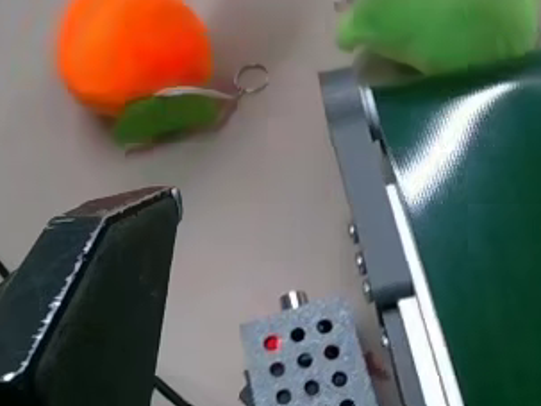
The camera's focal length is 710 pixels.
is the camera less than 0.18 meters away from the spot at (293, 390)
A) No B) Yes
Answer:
A
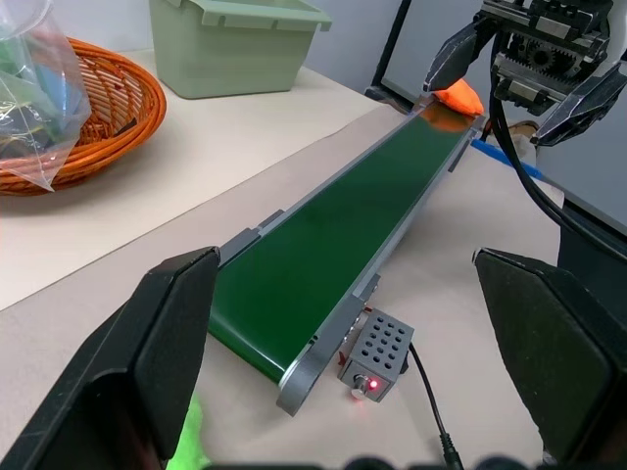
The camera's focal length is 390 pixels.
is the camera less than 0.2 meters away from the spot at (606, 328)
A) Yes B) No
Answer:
A
